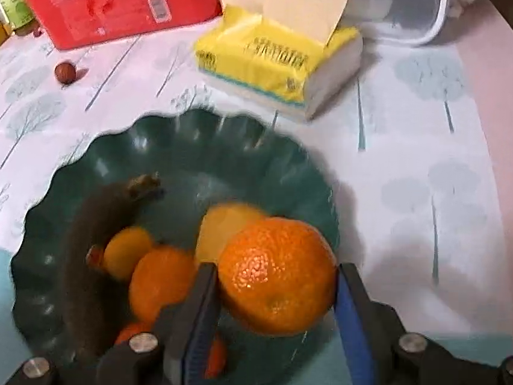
To reach the mandarin, the green bowl near (x=179, y=148) would have to move horizontally in the image, toward the right.
Against the green bowl near (x=179, y=148), in depth from the camera, the mandarin is closer.
the on-screen vertical direction for getting the green bowl near (x=179, y=148) to the mandarin is down
